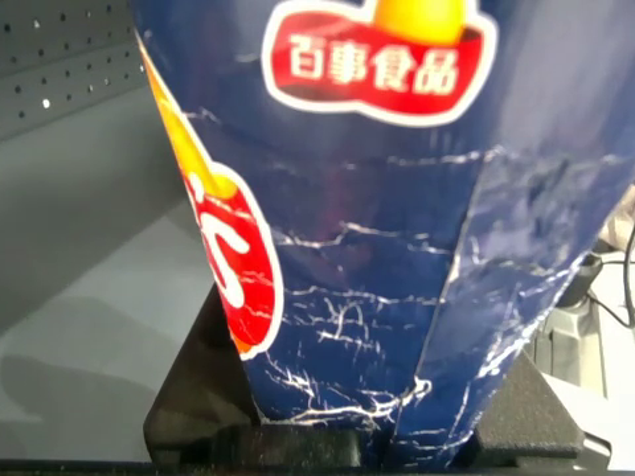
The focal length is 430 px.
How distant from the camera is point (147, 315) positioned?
0.968 ft

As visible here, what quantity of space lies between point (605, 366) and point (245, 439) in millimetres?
526

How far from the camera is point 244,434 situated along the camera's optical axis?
6.8 cm

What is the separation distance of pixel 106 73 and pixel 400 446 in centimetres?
46.7

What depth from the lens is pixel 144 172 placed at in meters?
0.40

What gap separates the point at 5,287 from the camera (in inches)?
10.63

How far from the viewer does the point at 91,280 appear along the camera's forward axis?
29.7 cm

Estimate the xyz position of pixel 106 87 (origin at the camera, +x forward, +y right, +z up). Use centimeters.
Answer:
(43.8, -21.5, 15.3)

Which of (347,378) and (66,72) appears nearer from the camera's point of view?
(347,378)

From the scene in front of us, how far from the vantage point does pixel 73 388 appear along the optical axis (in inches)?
9.59

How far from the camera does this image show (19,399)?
0.23 metres

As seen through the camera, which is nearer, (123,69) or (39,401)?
(39,401)

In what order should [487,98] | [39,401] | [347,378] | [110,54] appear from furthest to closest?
[110,54]
[39,401]
[347,378]
[487,98]

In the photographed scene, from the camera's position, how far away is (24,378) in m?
0.24

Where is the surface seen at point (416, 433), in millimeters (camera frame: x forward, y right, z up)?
(67, 15, -30)

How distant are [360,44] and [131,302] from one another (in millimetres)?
298

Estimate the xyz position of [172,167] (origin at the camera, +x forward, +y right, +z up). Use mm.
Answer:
(416, -139, 68)

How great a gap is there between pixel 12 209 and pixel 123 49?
20.9 centimetres

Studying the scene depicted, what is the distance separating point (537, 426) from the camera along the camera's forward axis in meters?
0.07

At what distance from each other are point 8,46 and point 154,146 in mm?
139

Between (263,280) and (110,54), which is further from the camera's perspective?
(110,54)

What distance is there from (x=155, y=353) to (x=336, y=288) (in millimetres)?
259

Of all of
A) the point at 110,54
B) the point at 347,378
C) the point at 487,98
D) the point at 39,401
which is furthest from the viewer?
the point at 110,54
